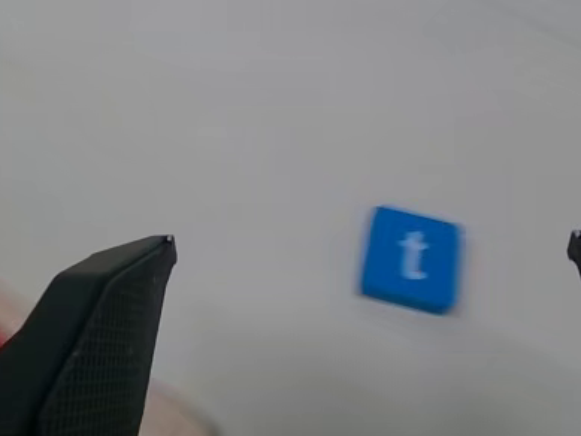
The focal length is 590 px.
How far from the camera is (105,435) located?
74 millimetres

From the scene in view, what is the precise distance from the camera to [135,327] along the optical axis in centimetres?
8.5

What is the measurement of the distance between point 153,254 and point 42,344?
0.095ft

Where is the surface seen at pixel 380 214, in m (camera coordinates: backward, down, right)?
(-0.205, -0.001, 0.031)

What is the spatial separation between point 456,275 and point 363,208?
0.041 m

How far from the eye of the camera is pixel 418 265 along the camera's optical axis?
0.197m

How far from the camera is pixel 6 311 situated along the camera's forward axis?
0.178 metres

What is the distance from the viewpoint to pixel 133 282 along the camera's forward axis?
0.274ft

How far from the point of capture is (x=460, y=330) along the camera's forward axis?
191 mm

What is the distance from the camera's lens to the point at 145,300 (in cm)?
9.0

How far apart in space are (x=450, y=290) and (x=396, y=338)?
24mm

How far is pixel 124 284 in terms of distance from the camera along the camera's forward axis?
0.263 feet

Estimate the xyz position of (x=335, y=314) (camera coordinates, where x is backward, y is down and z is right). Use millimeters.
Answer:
(-190, 31, 14)

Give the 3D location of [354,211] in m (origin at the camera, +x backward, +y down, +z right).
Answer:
(-0.213, -0.003, 0.023)

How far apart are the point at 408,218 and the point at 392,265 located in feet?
0.065

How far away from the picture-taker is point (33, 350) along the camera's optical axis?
6.6cm
